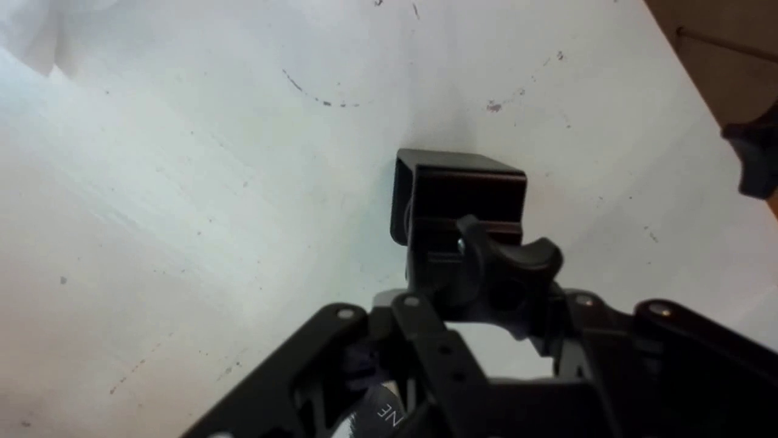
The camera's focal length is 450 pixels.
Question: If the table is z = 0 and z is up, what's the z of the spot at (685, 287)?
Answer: Roughly 0.0cm

